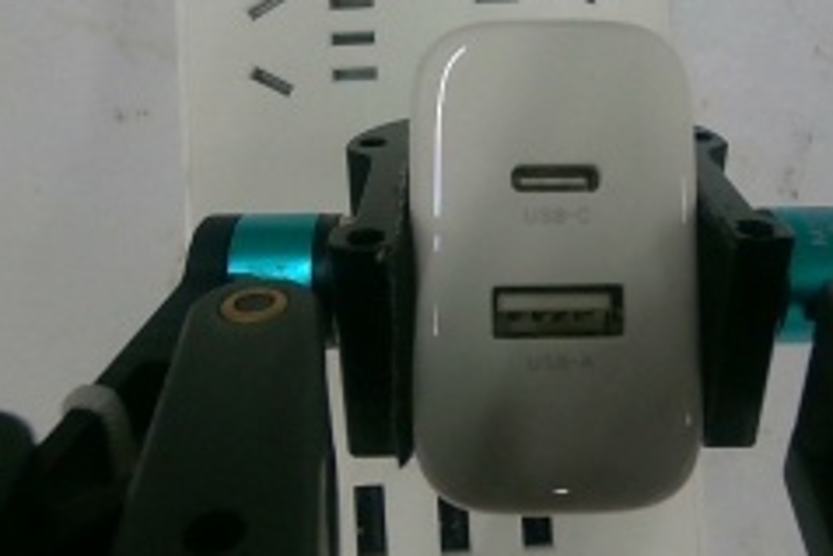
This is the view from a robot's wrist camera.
### Depth reading at the white charger?
The camera is 92 millimeters from the white charger.

### How long is the white charger physically?
Maybe 60 millimeters.

### What would you say the width of the white charger is?
Around 33 millimeters across.

